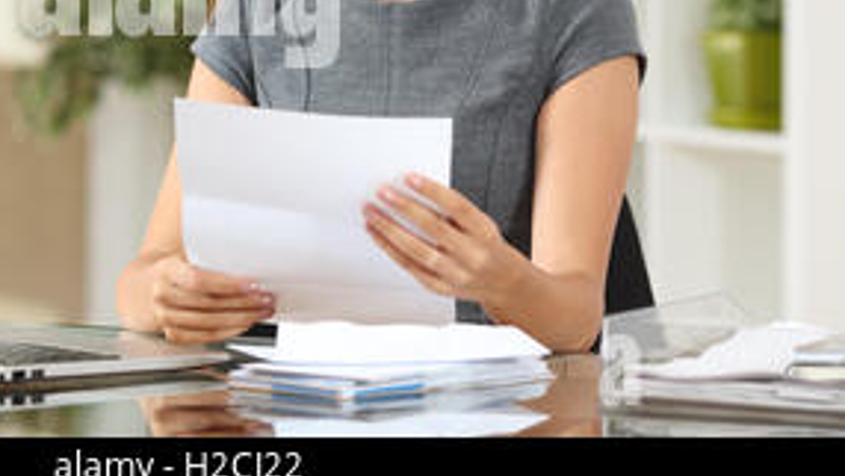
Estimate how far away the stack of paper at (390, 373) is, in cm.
350.4
